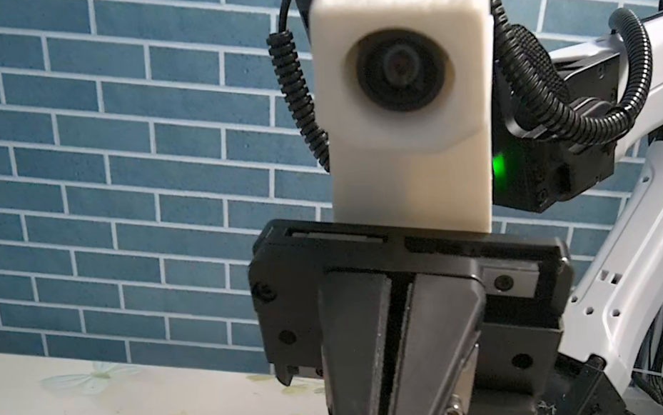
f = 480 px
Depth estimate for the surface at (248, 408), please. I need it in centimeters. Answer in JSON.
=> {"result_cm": 54.5}
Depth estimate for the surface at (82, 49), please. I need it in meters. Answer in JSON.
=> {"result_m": 0.666}
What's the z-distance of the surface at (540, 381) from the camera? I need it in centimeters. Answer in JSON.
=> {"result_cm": 13.1}
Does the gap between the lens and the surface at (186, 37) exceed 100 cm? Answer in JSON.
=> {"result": false}
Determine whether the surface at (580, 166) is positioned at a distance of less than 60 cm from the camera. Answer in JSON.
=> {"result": true}
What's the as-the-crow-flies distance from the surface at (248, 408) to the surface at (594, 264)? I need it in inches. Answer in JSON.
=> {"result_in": 15.8}
